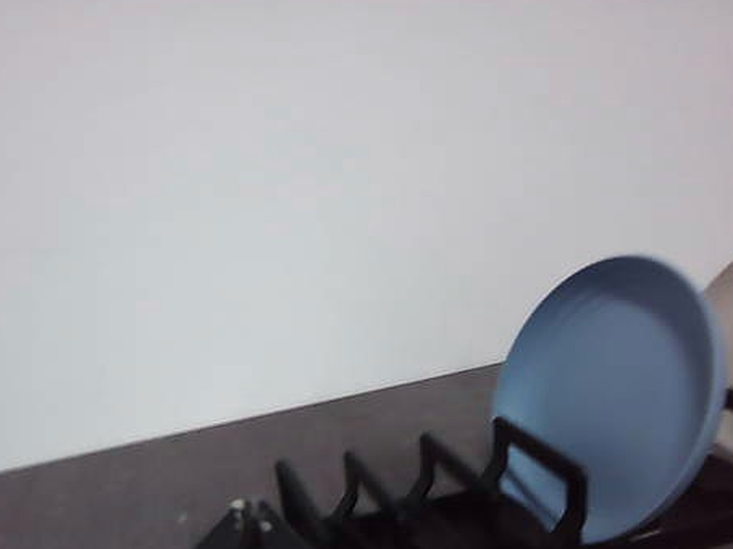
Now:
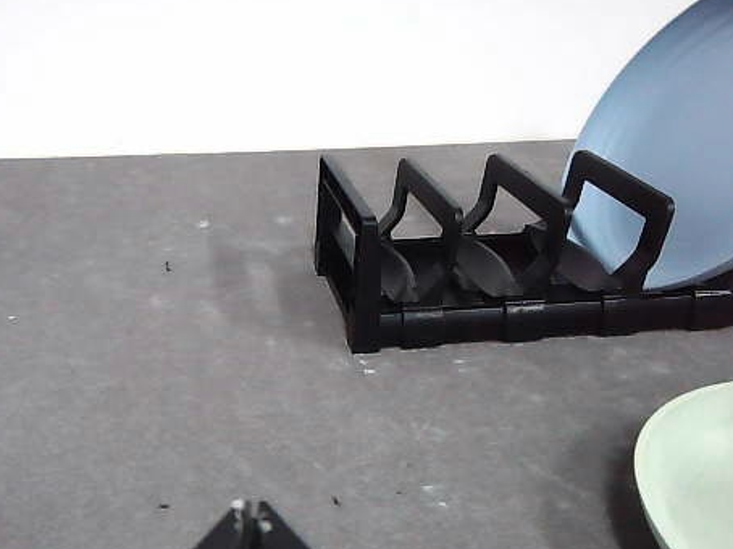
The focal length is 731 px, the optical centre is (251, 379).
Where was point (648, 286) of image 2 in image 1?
[585, 541]
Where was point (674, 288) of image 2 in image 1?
[609, 540]
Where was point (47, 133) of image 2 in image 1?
[32, 443]
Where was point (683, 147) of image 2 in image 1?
[585, 403]
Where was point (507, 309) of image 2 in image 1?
out of view
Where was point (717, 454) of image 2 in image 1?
out of view
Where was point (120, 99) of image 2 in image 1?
[94, 403]
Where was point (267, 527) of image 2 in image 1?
on the gripper
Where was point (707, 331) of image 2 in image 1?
out of view
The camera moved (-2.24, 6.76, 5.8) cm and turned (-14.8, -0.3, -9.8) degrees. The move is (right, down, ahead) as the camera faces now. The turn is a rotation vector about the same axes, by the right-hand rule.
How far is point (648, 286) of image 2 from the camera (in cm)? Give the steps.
In image 1: (585, 541)
Lens distortion: small
Corrected for the turn = (585, 541) rotated by (14.8, 0.3, 9.8) degrees = (563, 403)
Disparity in y = 403 - 286 = 117 px
Pixels from centre = 403 - 379 = 24 px
Depth = (focal length · move down - pixels from centre · move ahead) / disparity = (731 · 6.76 - 24 · 5.8) / 117 = (4941.56 - 139.2) / 117 = 4802.36 / 117 = 41.0 cm
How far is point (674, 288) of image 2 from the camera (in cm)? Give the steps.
In image 1: (609, 540)
Lens distortion: small
Corrected for the turn = (609, 540) rotated by (14.8, 0.3, 9.8) degrees = (586, 406)
Disparity in y = 406 - 288 = 118 px
Pixels from centre = 406 - 379 = 27 px
Depth = (focal length · move down - pixels from centre · move ahead) / disparity = (731 · 6.76 - 27 · 5.8) / 118 = (4941.56 - 156.6) / 118 = 4784.96 / 118 = 40.6 cm
